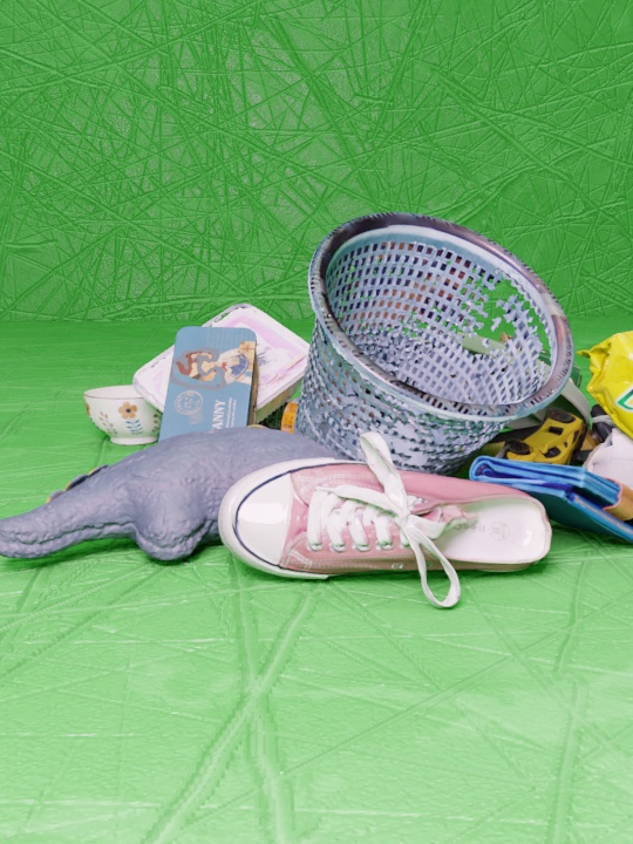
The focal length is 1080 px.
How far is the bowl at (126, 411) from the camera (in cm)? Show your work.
Edges: (87, 414), (160, 414)
True size ≈ 8.7 cm
Size in the image = 160 - 87 = 73 px
Depth = focal length × true size / size in the image = 1080 × 8.7 / 73 = 128.7 cm
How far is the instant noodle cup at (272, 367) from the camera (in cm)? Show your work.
Edges: (136, 371), (304, 371)
True size ≈ 18.6 cm
Size in the image = 304 - 136 = 168 px
Depth = focal length × true size / size in the image = 1080 × 18.6 / 168 = 119.6 cm
